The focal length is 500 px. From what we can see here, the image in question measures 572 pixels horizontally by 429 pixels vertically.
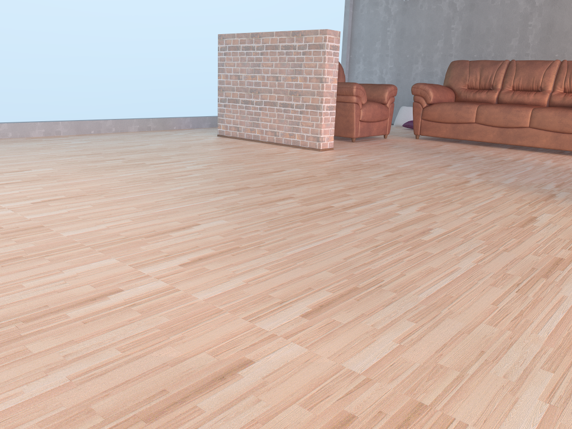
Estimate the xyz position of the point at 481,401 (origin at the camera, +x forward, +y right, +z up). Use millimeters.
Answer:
(982, 388, -370)

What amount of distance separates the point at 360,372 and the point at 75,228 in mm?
1381

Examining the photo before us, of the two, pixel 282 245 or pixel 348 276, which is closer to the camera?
pixel 348 276

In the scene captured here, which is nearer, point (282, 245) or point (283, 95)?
point (282, 245)

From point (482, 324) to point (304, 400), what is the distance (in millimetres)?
595

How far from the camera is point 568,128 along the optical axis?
487 centimetres

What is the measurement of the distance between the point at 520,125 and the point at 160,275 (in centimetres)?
473

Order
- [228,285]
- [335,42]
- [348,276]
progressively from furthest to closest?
1. [335,42]
2. [348,276]
3. [228,285]

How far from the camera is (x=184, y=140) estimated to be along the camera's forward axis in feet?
16.2

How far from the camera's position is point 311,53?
442 cm

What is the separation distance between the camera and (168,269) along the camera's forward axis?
1595 millimetres

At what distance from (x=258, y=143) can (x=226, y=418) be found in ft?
13.8

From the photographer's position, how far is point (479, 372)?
1083 millimetres

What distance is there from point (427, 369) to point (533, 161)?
392cm

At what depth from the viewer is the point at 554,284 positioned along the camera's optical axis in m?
1.60

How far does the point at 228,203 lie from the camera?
2.48 m

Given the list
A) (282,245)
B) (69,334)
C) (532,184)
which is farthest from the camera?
(532,184)

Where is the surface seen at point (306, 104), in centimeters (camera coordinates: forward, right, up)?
(456, 19, 102)

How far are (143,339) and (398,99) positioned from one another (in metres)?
7.39

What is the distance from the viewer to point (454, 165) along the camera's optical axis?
13.3 ft

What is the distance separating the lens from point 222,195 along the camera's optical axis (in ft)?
8.67

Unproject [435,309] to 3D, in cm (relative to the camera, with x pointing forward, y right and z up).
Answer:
(138, 42, -26)

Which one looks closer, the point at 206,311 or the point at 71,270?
the point at 206,311
